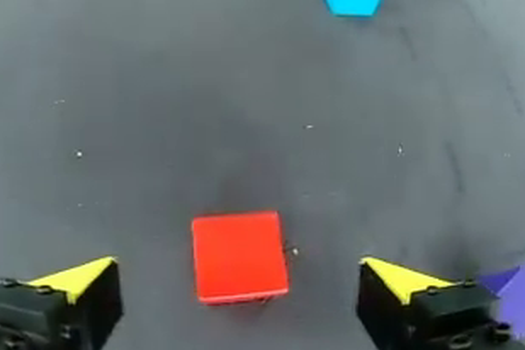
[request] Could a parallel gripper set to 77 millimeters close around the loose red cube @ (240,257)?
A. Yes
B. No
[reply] A
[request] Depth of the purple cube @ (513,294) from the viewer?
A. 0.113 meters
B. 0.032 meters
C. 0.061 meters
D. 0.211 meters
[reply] A
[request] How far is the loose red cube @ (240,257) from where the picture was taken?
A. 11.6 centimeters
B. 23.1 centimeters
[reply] A
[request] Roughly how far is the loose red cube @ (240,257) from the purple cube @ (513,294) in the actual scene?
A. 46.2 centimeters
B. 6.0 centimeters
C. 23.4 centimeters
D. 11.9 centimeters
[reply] D
